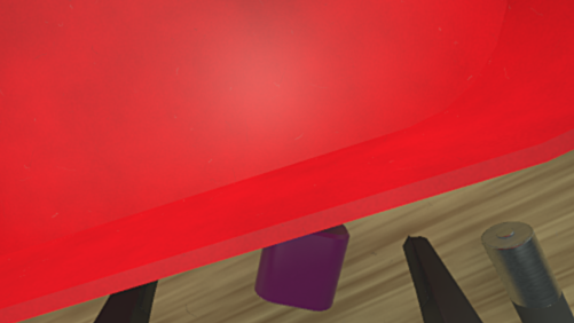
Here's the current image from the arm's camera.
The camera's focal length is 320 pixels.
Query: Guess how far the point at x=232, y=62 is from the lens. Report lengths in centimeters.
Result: That's 13.9 centimeters.
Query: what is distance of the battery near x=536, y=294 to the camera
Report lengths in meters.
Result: About 0.138 meters.
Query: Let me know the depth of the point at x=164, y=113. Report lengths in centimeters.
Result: Approximately 14.2 centimeters.
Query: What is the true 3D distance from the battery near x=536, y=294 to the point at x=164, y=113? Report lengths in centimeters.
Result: Just about 18.4 centimeters.
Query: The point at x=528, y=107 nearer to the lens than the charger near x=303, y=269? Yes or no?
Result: Yes.
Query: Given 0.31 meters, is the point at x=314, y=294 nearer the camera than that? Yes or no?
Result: Yes.
